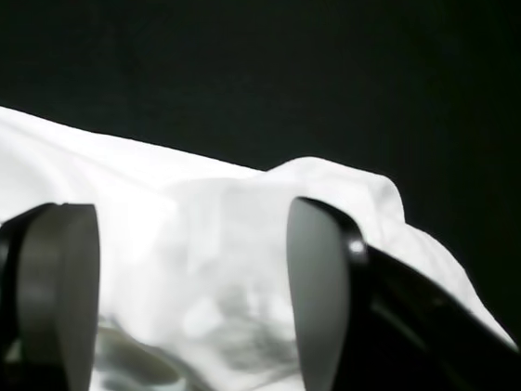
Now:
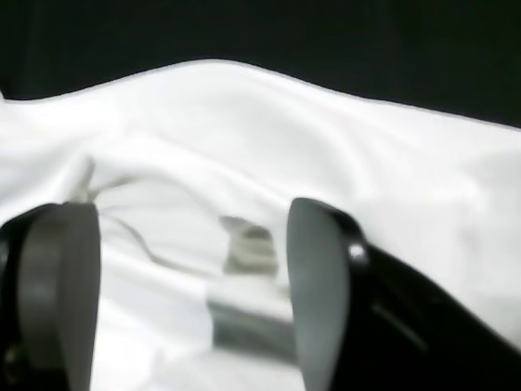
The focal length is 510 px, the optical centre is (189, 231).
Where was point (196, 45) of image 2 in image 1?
out of view
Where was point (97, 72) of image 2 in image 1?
out of view
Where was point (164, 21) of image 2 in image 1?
out of view
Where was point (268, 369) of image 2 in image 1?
hidden
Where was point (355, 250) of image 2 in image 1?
on the gripper
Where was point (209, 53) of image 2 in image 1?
out of view
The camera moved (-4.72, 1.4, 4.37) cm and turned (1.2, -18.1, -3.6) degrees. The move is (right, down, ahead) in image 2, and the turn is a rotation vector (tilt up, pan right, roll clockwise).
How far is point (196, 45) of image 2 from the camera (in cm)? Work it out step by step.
In image 1: out of view, so can't triangulate
Depth ~ 28.6 cm
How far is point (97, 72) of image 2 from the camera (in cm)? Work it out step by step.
In image 1: out of view, so can't triangulate
Depth ~ 29.0 cm
